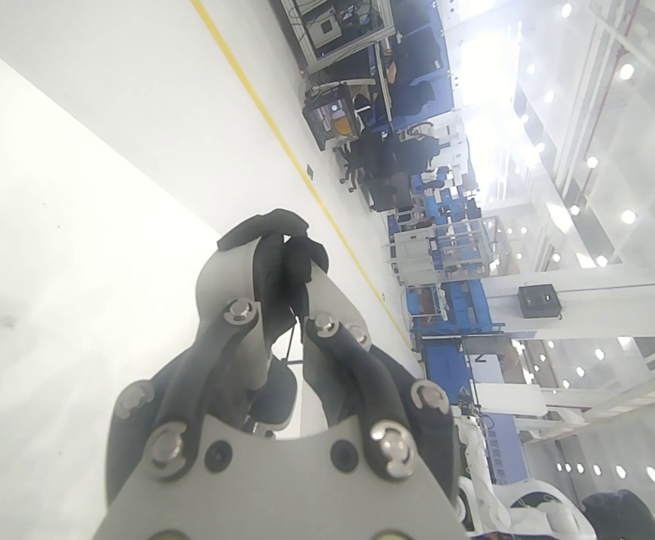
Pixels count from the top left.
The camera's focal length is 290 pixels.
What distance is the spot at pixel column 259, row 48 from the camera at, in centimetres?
204.2
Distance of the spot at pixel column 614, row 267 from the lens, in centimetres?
686.7
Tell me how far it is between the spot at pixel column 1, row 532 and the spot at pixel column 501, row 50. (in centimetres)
1064.3
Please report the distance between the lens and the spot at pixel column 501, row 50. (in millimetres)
7776
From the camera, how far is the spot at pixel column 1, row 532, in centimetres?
17.7
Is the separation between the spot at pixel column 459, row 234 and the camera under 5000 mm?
no
